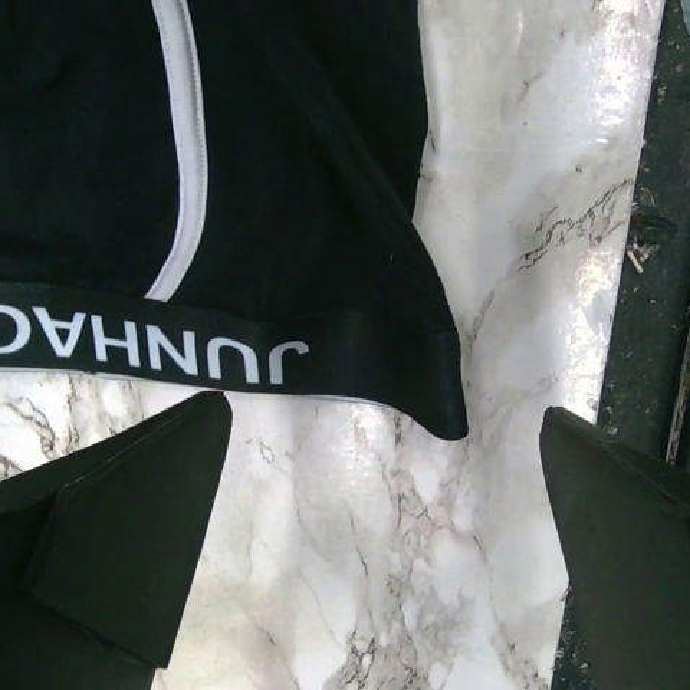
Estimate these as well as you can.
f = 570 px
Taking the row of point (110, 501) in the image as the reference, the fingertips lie above it.
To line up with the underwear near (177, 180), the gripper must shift left.
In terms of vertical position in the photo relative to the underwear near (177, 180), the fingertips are further down.
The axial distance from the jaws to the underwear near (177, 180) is 8.0 cm.
